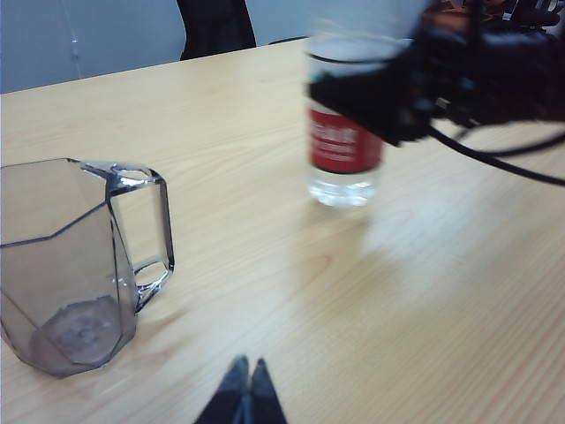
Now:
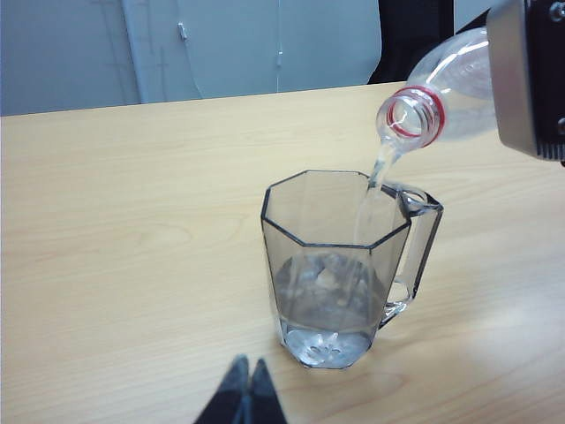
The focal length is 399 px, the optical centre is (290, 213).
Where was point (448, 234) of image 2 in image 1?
[223, 202]
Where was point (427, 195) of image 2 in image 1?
[150, 170]
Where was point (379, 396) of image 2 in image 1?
[140, 380]
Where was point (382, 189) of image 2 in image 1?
[90, 171]
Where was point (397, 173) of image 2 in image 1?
[179, 152]
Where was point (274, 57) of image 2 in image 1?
[69, 47]
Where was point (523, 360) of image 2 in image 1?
[279, 301]
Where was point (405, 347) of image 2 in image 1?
[172, 322]
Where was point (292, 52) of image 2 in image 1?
[88, 39]
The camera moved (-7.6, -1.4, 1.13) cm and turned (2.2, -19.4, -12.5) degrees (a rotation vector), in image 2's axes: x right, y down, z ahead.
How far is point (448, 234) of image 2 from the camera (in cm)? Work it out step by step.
Match in image 1: (223, 202)
Lens distortion: small
With the camera's turn undone = (223, 202) rotated by (-2.2, 19.4, 12.5) degrees = (361, 218)
Disparity in x = 361 - 448 = -87 px
Pixels from centre = 361 - 290 = 71 px
Depth = (focal length * move right - pixels from centre * move ahead) / disparity = (399 * (-7.6) - 71 * 1.13) / (-87) = (-3032.4 - 80.23) / (-87) = -3112.63 / (-87) = 35.8 cm
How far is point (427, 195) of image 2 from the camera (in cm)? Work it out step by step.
Match in image 1: (150, 170)
Lens distortion: small
With the camera's turn undone = (150, 170) rotated by (-2.2, 19.4, 12.5) degrees = (300, 174)
Disparity in x = 300 - 427 = -127 px
Pixels from centre = 300 - 290 = 10 px
Depth = (focal length * move right - pixels from centre * move ahead) / disparity = (399 * (-7.6) - 10 * 1.13) / (-127) = (-3032.4 - 11.3) / (-127) = -3043.7 / (-127) = 24.0 cm
